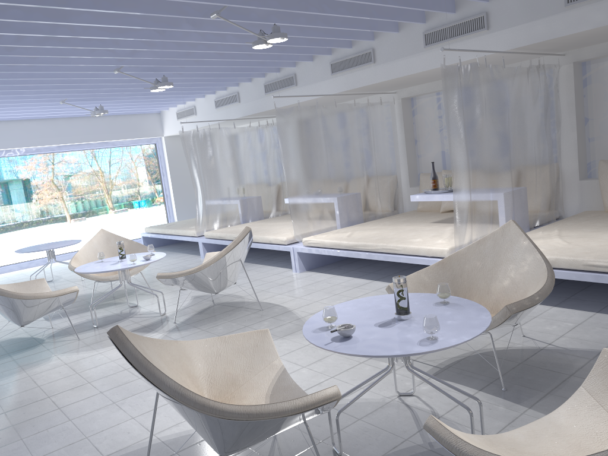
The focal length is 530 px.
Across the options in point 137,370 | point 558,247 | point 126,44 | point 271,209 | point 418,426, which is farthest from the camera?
point 271,209

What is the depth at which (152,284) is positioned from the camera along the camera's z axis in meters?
6.36

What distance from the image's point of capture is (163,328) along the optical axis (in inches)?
177

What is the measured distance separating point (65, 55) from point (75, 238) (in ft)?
22.7

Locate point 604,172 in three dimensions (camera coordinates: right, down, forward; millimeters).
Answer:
(2918, -540, 5120)

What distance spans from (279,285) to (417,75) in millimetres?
2704

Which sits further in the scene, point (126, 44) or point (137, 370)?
point (126, 44)

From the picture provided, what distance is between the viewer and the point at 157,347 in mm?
2256

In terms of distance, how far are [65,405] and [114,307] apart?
2328 millimetres

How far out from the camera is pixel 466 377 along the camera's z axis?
2.88m

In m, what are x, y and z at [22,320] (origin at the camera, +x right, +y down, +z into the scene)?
(-2.27, 0.75, 4.25)

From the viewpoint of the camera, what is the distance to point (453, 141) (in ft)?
13.8

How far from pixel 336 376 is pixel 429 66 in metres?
3.53

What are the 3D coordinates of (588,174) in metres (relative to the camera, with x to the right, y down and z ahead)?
(2.97, -0.55, 5.50)

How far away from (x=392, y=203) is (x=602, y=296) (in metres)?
3.40

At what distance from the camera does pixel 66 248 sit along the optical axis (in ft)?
35.6

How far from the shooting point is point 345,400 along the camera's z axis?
279 cm

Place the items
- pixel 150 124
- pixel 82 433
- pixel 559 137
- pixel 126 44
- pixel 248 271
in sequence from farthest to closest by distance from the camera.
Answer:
pixel 150 124
pixel 248 271
pixel 559 137
pixel 126 44
pixel 82 433

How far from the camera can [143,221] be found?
11869mm

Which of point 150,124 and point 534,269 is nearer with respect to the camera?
point 534,269

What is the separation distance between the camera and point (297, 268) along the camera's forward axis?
5.97 m

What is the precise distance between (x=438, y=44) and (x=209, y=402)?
14.8 ft

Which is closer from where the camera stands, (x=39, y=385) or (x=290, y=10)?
(x=39, y=385)
